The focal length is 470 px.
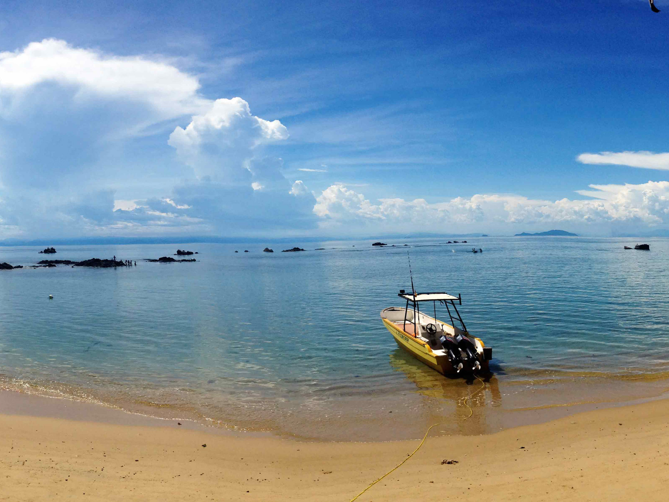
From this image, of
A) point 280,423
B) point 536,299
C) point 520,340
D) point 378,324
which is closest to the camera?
point 280,423

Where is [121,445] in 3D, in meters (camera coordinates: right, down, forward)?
(-5.81, 5.30, 13.03)

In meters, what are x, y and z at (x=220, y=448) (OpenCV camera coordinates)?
(-3.11, 5.40, 13.06)

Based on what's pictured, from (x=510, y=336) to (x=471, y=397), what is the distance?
1033 centimetres

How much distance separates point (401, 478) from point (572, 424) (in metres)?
6.49

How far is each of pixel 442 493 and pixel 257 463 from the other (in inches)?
186

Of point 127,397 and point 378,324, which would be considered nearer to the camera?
point 127,397

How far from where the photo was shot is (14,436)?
13477mm

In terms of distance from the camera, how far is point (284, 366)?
22.1 metres

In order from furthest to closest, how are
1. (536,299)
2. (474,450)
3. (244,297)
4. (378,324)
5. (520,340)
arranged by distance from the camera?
(244,297) > (536,299) > (378,324) > (520,340) > (474,450)

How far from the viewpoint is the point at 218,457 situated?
12360mm

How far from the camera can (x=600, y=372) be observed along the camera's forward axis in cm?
1979

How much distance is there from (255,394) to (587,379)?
13177 mm

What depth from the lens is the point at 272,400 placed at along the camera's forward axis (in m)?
17.6

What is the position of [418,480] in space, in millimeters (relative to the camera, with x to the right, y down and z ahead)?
(1919, 5225, 10786)

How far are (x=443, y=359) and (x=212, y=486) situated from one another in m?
11.5

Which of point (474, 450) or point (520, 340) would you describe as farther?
point (520, 340)

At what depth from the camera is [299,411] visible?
16326 millimetres

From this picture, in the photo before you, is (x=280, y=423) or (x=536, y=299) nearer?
(x=280, y=423)

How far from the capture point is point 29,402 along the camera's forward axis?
668 inches

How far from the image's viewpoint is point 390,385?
1901 cm

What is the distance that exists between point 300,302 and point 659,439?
3306 centimetres

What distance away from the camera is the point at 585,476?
1036 centimetres
